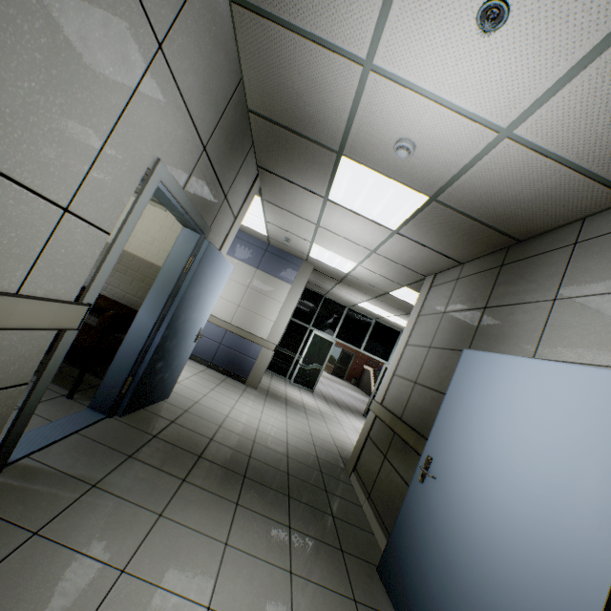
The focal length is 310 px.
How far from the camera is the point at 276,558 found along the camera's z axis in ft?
7.30

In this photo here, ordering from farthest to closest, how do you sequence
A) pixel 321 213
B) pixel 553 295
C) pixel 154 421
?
pixel 321 213
pixel 154 421
pixel 553 295

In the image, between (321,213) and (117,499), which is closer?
(117,499)

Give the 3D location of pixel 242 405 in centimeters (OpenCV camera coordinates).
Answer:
(-114, 179, 547)

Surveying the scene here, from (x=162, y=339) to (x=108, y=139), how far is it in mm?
2114

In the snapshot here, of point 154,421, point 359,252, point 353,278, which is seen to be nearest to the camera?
point 154,421

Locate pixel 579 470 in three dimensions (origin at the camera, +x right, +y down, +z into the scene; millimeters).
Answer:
(1384, 830, 1540)

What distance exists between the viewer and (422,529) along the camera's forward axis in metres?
2.30

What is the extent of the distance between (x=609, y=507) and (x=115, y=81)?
3.02m

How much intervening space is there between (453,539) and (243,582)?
1378 millimetres

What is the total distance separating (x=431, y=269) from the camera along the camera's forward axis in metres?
4.63

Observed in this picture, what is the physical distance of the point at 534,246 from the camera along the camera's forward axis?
9.30 feet

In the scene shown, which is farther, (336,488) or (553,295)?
(336,488)

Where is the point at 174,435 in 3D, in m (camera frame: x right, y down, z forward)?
(-1.42, 1.41, 3.29)

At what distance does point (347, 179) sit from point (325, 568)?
3.55 m

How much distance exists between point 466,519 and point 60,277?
9.44 ft

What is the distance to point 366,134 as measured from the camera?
256 centimetres

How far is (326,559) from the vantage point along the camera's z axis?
2.45 metres

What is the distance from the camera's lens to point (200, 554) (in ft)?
6.43

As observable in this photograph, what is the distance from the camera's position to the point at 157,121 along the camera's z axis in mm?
1857

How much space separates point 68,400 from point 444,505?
3.49 m

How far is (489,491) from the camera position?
1938 millimetres

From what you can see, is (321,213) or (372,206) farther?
(321,213)
